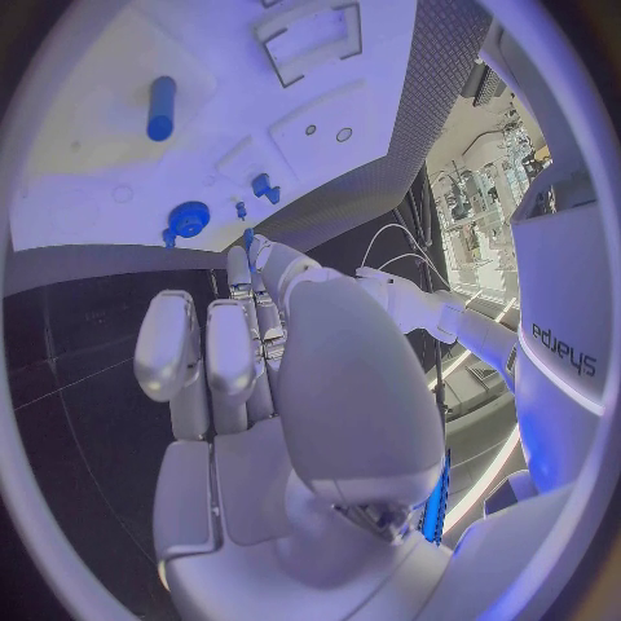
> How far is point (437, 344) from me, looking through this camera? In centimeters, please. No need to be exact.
About 53 centimeters from the camera.
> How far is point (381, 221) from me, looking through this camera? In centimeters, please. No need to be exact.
About 66 centimeters from the camera.
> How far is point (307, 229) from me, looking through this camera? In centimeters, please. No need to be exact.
About 50 centimeters from the camera.
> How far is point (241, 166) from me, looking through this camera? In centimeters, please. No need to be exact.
About 18 centimeters from the camera.
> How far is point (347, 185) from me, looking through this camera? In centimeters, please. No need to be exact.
About 33 centimeters from the camera.
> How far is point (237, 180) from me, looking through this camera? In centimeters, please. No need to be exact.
About 20 centimeters from the camera.
